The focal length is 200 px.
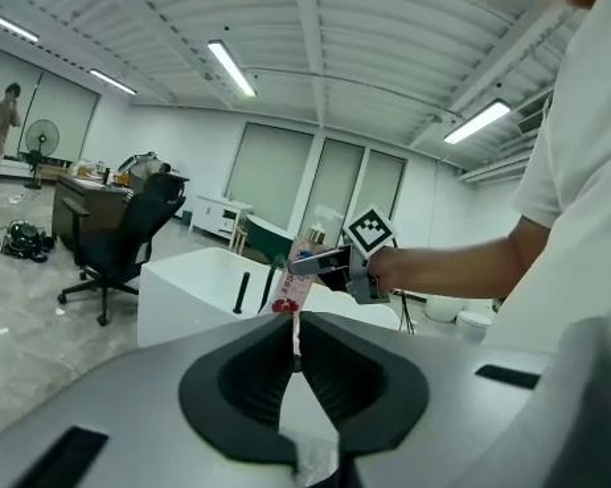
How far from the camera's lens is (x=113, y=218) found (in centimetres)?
139.1

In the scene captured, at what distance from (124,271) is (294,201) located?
123.01 inches

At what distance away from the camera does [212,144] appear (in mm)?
3736

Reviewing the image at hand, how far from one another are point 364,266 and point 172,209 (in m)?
1.28

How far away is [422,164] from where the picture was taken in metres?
3.33

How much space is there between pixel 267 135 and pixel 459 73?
337.6cm

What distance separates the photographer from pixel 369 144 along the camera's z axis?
342.2cm

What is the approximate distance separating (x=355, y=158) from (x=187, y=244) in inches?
131.78

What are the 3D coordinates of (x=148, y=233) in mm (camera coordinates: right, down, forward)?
(-998, -45, 1073)

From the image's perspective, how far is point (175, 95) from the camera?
135.03 inches

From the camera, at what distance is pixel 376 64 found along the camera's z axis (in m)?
1.65

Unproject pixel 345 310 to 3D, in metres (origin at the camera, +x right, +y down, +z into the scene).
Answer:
(0.263, 0.434, 1.284)

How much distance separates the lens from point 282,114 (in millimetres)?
3310

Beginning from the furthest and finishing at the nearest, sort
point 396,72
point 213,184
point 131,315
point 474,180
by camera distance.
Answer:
point 213,184 > point 474,180 > point 396,72 > point 131,315

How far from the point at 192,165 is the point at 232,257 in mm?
3536

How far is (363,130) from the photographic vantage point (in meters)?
3.20

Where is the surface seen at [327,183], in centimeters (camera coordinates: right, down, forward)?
(42.2, -115.2, 366.9)

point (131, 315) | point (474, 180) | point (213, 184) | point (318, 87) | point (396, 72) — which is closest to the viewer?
point (131, 315)

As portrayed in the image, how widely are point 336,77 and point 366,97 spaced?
69.9 centimetres

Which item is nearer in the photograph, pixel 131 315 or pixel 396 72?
pixel 131 315

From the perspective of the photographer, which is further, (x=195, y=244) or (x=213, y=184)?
(x=213, y=184)

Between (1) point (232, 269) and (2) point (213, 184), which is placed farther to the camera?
(2) point (213, 184)

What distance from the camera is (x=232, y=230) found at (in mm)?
3418
